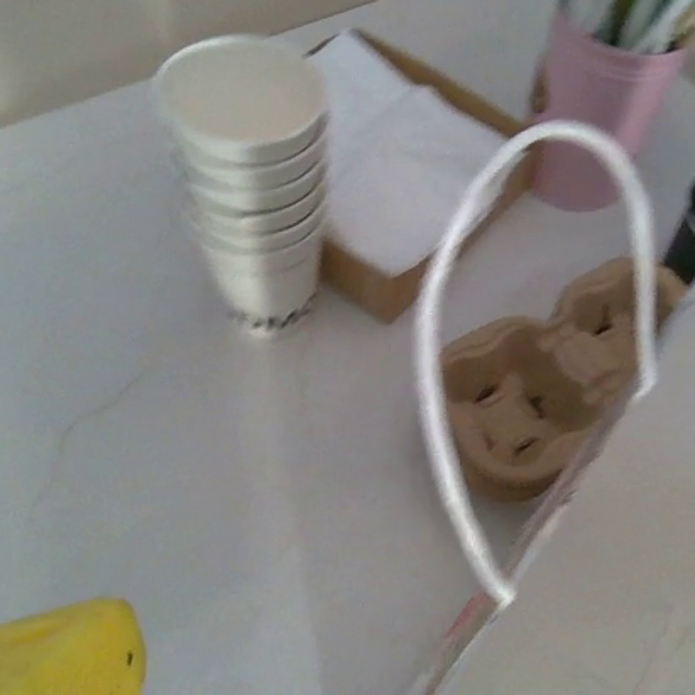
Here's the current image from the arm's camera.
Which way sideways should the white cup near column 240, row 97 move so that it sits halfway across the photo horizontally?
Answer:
Right
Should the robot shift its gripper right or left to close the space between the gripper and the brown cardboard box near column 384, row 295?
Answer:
Left
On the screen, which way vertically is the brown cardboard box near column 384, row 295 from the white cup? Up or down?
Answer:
Down
